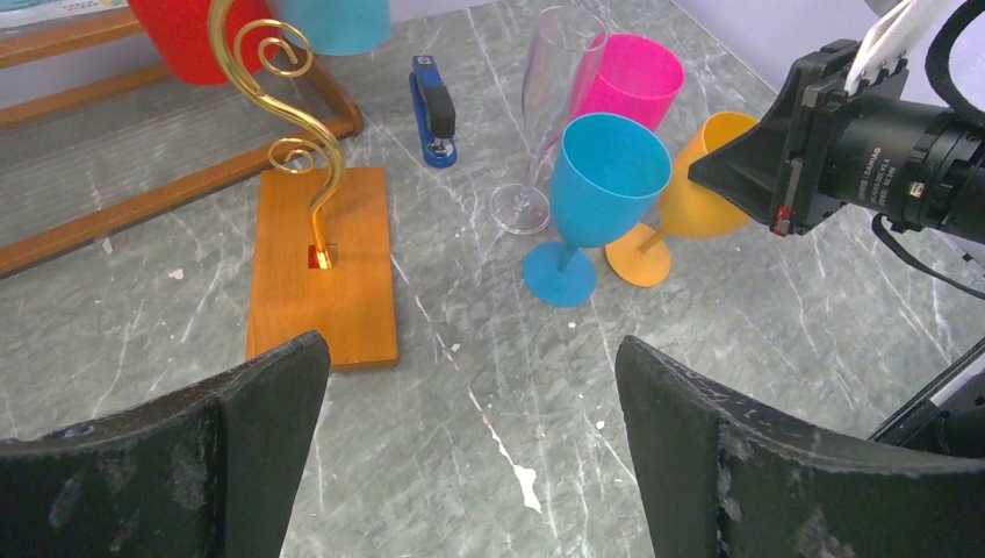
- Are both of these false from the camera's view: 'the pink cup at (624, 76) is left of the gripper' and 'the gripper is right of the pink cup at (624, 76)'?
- yes
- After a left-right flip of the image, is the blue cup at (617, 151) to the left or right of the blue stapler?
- left
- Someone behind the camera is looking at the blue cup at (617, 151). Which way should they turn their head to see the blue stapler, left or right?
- left
